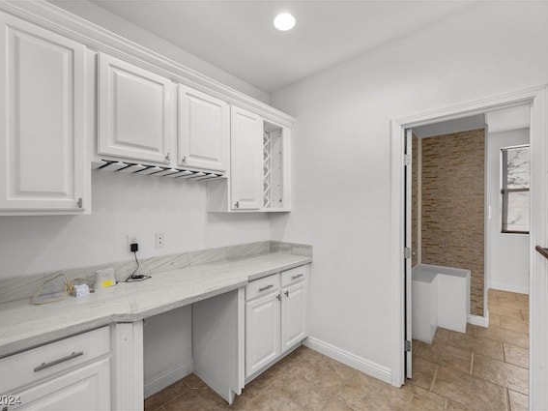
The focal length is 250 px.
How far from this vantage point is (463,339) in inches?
108

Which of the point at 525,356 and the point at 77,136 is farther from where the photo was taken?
the point at 525,356

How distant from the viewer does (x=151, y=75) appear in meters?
1.69

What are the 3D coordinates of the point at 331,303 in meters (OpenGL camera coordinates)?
(0.56, -0.95, -2.47)

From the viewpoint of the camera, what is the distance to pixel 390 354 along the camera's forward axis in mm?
2088

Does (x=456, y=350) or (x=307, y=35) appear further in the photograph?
(x=456, y=350)

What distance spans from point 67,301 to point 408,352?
248 cm

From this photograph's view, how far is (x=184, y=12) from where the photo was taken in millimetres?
1804

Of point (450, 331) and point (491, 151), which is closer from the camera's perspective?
point (450, 331)

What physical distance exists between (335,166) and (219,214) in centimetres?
121

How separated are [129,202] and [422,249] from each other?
12.0 ft

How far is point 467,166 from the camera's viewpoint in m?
3.23

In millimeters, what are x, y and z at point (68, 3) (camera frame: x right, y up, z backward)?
(-1316, 1291, -1638)

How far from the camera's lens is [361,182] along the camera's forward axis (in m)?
2.28

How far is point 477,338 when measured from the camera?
2.74 m

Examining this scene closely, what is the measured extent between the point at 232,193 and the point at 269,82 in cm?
141

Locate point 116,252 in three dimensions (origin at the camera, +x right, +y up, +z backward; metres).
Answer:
(-1.11, -0.33, -1.80)

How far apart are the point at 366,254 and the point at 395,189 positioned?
0.62 meters

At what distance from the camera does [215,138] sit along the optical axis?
207cm

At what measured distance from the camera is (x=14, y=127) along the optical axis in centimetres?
120

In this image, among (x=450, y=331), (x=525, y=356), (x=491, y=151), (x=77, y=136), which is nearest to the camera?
(x=77, y=136)

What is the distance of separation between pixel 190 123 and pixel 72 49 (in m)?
0.74

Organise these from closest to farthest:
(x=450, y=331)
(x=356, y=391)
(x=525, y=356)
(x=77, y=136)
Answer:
(x=77, y=136) < (x=356, y=391) < (x=525, y=356) < (x=450, y=331)
